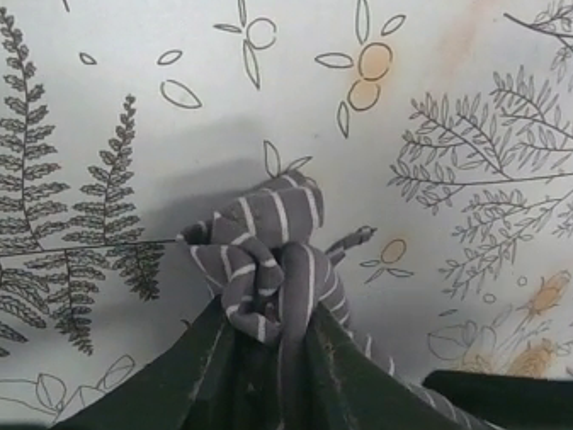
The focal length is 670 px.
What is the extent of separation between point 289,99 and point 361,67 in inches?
0.76

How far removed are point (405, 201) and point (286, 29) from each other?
0.065 m

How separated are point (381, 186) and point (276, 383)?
0.223 feet

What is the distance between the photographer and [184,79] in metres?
0.133

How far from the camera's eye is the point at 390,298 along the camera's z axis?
0.200 meters

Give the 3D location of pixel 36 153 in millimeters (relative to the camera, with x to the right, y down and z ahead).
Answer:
(-47, -11, 124)

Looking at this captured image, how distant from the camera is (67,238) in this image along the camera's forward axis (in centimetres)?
13.6

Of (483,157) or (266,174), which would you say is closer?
(266,174)

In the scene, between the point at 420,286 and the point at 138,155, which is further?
the point at 420,286

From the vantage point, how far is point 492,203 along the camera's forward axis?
204 millimetres

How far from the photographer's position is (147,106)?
0.132 metres

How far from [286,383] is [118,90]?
0.065 metres

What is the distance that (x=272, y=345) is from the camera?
13.1 centimetres

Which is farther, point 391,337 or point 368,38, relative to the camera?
point 391,337

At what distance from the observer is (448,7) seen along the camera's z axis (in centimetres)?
16.0

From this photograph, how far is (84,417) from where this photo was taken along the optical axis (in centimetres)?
8.1

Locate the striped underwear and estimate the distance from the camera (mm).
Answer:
[260,254], 140 mm

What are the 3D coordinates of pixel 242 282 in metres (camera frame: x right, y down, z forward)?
(-0.009, 0.014, 0.133)
